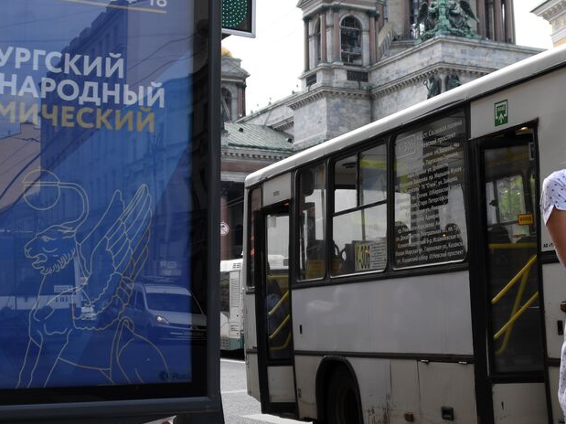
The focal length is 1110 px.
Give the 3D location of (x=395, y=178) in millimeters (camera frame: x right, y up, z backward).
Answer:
(937, 278, -9236)

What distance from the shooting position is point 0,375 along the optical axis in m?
4.57

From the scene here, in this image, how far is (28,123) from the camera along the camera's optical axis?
15.5 ft

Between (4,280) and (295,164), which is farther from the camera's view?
(295,164)

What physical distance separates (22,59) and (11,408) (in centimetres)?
141

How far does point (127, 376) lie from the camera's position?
4.78m

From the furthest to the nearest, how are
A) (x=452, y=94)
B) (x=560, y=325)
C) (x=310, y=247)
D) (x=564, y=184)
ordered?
(x=310, y=247), (x=452, y=94), (x=560, y=325), (x=564, y=184)

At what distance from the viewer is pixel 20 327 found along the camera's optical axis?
4.62m

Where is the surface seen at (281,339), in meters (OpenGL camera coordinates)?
(-0.01, -1.34, -11.77)

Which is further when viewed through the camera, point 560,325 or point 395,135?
point 395,135

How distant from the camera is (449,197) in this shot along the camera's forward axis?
8301mm

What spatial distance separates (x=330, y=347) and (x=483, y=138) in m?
3.27

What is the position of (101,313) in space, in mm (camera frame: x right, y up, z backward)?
(-745, -424, -4755)

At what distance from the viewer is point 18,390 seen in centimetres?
459

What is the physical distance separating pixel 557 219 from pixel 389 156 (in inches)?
203

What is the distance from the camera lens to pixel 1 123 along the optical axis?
4.67m

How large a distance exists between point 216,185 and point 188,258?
0.37 m

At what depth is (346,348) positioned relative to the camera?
1009 cm

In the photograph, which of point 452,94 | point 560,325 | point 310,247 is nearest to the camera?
point 560,325

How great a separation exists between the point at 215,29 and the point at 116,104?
1.82 ft

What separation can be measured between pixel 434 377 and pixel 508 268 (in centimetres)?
136

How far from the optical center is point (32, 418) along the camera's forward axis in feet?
15.1

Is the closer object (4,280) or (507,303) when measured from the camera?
(4,280)
